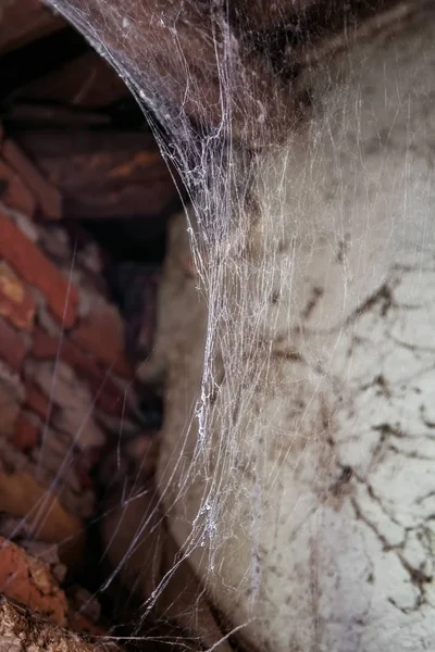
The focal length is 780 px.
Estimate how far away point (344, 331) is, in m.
1.16
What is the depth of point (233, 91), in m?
1.14
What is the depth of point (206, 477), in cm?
120.1
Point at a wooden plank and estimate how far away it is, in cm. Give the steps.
Location: (103, 172)
Edge pixels: (19, 141), (177, 196)
Apparent size = sqrt((177 - 19)^2 + (196 - 141)^2) = 167 px
Actual size ≈ 32.0 cm
Distance = focal length * actual size / apparent size = 780 * 32.0 / 167 = 149.5 cm
